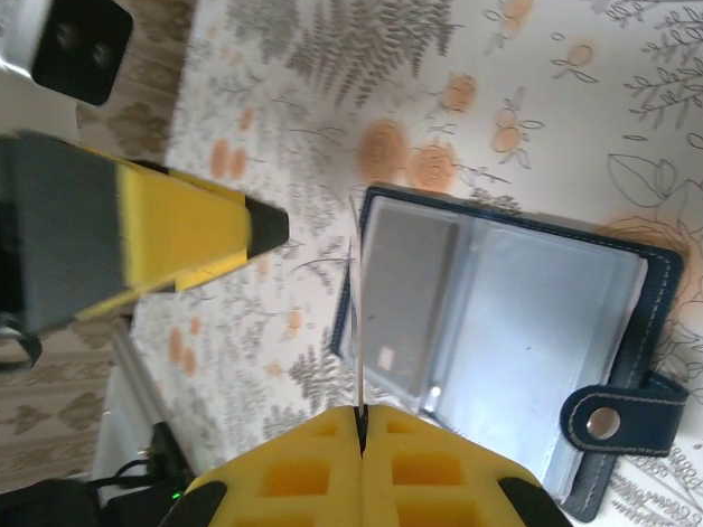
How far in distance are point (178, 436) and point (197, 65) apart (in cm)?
39.2

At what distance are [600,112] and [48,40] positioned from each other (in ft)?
0.673

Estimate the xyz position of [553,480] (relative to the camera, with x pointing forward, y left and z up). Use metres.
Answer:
(0.165, -0.077, -0.083)

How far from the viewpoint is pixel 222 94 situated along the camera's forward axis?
1.368 ft

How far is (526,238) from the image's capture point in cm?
17.6

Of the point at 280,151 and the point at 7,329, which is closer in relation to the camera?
the point at 7,329

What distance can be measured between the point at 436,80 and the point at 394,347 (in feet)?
0.462

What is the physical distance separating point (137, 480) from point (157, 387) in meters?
0.112

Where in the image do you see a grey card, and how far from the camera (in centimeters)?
(404, 288), 22.0 centimeters

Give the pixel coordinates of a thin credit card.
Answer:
(358,319)

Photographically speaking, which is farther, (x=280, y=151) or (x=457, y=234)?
(x=280, y=151)

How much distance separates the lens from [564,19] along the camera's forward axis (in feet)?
0.587

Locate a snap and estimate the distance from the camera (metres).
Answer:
(602, 423), 0.128 metres

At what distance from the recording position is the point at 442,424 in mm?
205

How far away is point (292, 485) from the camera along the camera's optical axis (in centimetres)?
7.2

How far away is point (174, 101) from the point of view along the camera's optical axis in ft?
1.846

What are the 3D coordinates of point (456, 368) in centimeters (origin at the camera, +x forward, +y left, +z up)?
(19.7, -4.7, -4.7)

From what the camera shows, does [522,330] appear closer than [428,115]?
Yes

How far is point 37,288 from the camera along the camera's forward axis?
0.126m

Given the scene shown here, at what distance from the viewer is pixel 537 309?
171 millimetres
